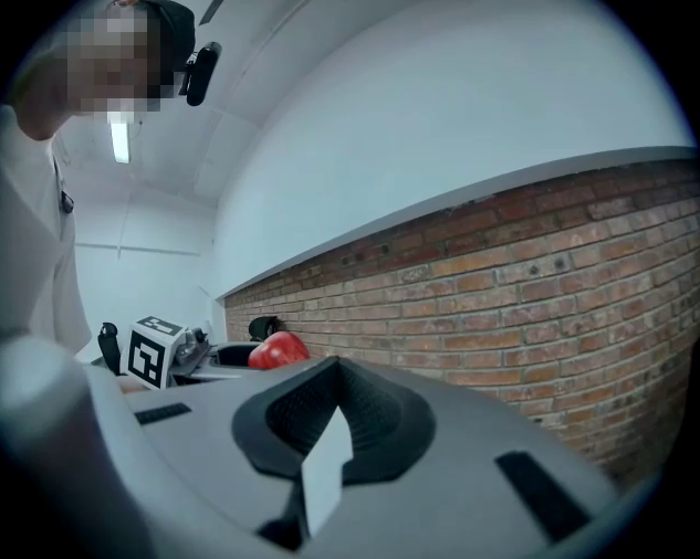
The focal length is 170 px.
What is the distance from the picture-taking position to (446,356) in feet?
1.48

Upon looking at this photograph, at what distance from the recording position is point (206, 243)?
1922 mm

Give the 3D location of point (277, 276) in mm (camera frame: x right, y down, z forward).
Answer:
(-477, -18, 1041)

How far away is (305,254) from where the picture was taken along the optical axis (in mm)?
703

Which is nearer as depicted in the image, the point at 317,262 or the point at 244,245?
the point at 317,262

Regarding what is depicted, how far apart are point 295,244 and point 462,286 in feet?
2.12

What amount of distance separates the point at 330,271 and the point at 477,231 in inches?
23.07

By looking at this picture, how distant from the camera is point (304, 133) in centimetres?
72.1

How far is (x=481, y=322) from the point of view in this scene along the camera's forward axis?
15.64 inches

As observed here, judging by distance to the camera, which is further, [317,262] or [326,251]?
[317,262]

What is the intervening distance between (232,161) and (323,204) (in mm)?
1980

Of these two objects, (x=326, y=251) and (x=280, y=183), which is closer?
(x=326, y=251)

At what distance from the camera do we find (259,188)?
100.5cm

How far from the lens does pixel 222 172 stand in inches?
64.18

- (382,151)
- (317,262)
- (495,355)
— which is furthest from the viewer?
(317,262)

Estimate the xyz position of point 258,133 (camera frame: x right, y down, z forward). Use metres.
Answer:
(-0.940, -1.504, 1.251)

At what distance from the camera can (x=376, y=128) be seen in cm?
46.0

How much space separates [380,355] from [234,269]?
1.30 m

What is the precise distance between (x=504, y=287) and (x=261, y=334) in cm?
109.7

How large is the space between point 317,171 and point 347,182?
20.2cm

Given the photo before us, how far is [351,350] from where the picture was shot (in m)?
0.67

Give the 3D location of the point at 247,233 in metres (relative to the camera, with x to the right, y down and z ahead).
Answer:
(-0.745, -0.332, 1.077)

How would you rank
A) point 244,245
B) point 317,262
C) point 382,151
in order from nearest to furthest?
point 382,151 → point 317,262 → point 244,245
